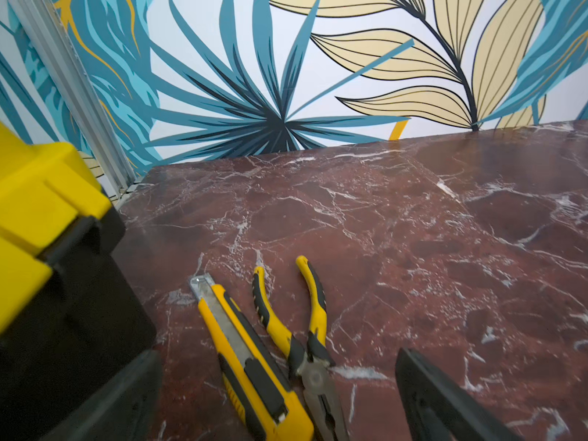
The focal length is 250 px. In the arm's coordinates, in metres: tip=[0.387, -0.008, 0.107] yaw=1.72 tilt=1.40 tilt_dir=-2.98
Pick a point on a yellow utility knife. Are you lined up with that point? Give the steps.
Yellow utility knife: pixel (250, 363)
Where the gripper would land if lowered straight down: (288, 431)
Offset right in the image ≈ -0.025 m
Offset up in the image ≈ 0.036 m
Image right, in the arm's axes = (cos(yaw), sin(yaw)) = (cos(1.72), sin(1.72)) = (-0.149, 0.989)
Image up, in the arm's axes = (-sin(yaw), cos(yaw)) = (-0.989, -0.149)
Move = offset right × image right + offset up × image up = -0.025 × (-0.149, 0.989) + 0.036 × (-0.989, -0.149) = (-0.032, -0.030) m
Target = tip + move = (0.387, -0.008) + (-0.032, -0.030) = (0.355, -0.038) m
Distance to move = √((-0.032)² + (-0.030)²) = 0.044 m
Lined up (within 0.02 m)? 0.044 ≥ 0.02, so no
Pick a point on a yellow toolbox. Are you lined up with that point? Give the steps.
Yellow toolbox: pixel (2, 228)
Where the gripper would land if lowered straight down: (288, 431)
Offset right in the image ≈ -0.097 m
Offset up in the image ≈ 0.024 m
Image right, in the arm's axes = (cos(yaw), sin(yaw)) = (cos(1.72), sin(1.72)) = (-0.149, 0.989)
Image up, in the arm's axes = (-sin(yaw), cos(yaw)) = (-0.989, -0.149)
Move = offset right × image right + offset up × image up = -0.097 × (-0.149, 0.989) + 0.024 × (-0.989, -0.149) = (-0.009, -0.100) m
Target = tip + move = (0.387, -0.008) + (-0.009, -0.100) = (0.378, -0.108) m
Distance to move = √((-0.009)² + (-0.100)²) = 0.100 m
Lined up (within 0.02 m)? 0.100 ≥ 0.02, so no
